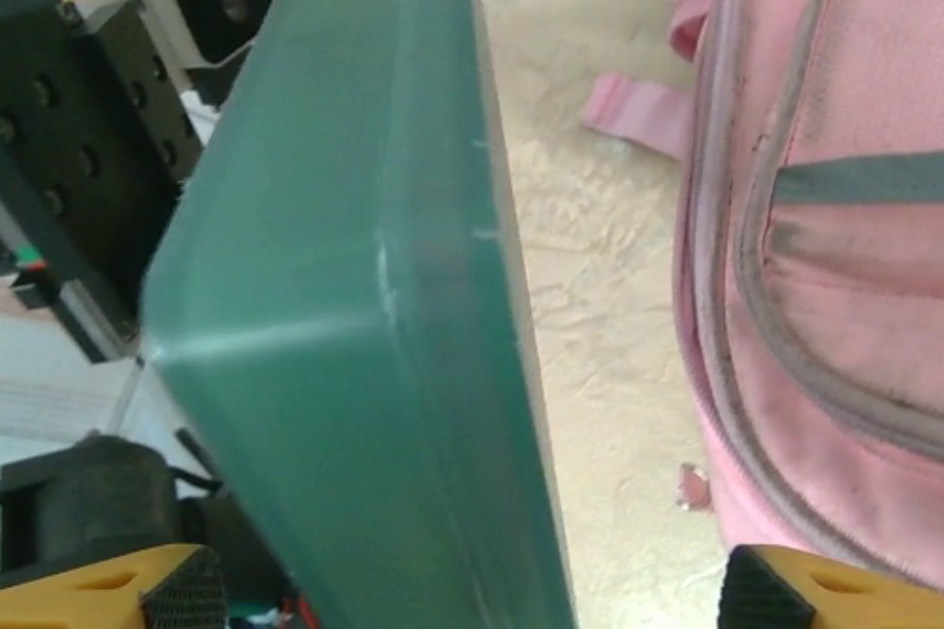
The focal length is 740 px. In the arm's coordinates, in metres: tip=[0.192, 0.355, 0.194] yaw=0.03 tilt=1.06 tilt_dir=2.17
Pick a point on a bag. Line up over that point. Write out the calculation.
Bag: pixel (875, 232)
Spot straight below the gripper: (792, 583)
Error right in the picture ≈ 0.032 m
Error up in the picture ≈ 0.070 m
Picture right, in the arm's axes = (cos(yaw), sin(yaw)) = (cos(0.03), sin(0.03)) = (1.000, 0.030)
Picture up, in the arm's axes = (-sin(yaw), cos(yaw)) = (-0.030, 1.000)
Move = error right × picture right + error up × picture up = 0.032 × (1.000, 0.030) + 0.070 × (-0.030, 1.000) = (0.030, 0.071) m
Target = tip + move = (0.192, 0.355) + (0.030, 0.071) = (0.222, 0.426) m
Distance to move = √(0.030² + 0.071²) = 0.077 m
Lined up already (within 0.02 m)? 0.077 ≥ 0.02, so no
